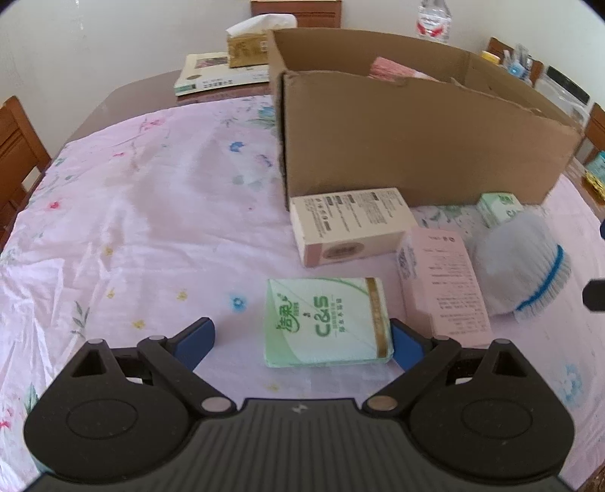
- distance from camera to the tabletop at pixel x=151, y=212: 20.7 cm
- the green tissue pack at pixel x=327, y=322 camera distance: 13.6 cm
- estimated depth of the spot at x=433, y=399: 5.5 cm
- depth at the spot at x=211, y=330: 14.0 cm
